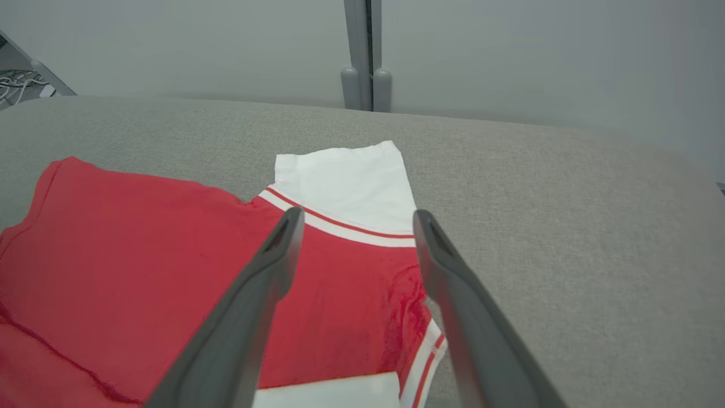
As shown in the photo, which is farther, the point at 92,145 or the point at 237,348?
the point at 92,145

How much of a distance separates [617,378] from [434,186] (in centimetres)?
19.3

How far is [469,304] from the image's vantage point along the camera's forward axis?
0.223 feet

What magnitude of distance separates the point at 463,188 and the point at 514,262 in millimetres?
79

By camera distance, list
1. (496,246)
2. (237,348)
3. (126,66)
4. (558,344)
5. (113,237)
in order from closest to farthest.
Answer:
(237,348) < (558,344) < (496,246) < (113,237) < (126,66)

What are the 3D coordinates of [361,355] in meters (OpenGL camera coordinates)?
(0.001, -0.108, -0.192)

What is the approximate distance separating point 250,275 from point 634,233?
311mm

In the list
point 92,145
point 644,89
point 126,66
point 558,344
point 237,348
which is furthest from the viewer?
point 126,66

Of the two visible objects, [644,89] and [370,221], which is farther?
[644,89]

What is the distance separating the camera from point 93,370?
0.654ft

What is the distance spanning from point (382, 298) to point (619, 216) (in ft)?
0.747

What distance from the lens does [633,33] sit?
39.8 centimetres

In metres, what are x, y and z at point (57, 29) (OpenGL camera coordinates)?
(-0.748, 0.423, -0.630)

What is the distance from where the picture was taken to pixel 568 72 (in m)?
0.475

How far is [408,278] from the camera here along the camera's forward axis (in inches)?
8.31

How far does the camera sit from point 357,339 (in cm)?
19.7

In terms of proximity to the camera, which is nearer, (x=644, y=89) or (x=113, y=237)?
(x=113, y=237)

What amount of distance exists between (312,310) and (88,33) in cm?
89.0

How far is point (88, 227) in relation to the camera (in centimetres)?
26.4

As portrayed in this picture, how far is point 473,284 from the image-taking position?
72mm

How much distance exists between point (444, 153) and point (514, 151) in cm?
7.4

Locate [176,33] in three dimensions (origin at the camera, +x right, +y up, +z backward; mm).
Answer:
(-398, 361, -582)

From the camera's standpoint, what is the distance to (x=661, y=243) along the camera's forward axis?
0.225 meters
